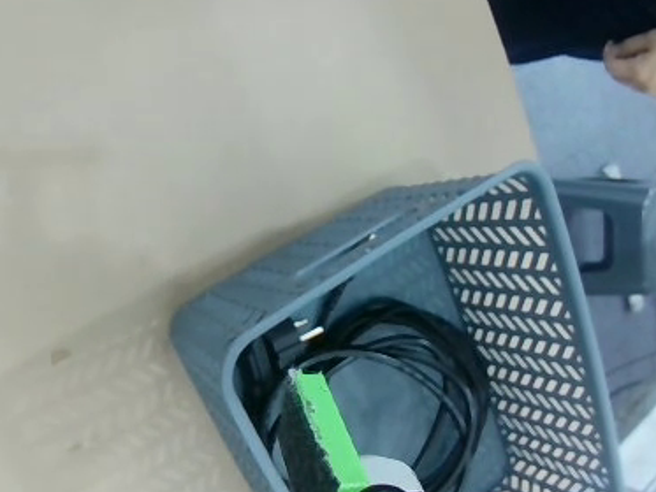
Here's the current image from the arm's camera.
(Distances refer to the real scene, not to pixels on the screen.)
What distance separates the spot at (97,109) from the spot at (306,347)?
0.198 meters
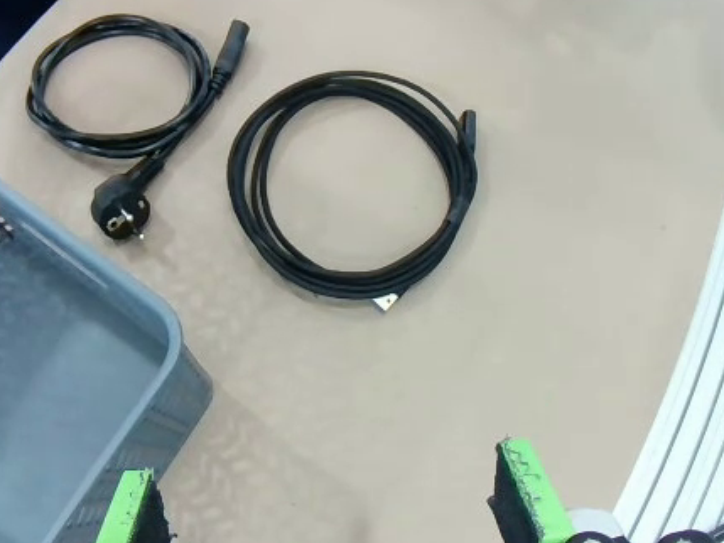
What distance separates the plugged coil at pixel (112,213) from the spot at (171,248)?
0.047 meters
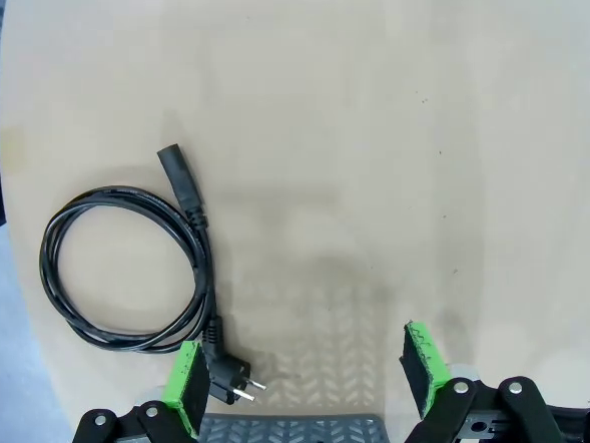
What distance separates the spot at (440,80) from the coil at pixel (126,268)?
0.275 meters
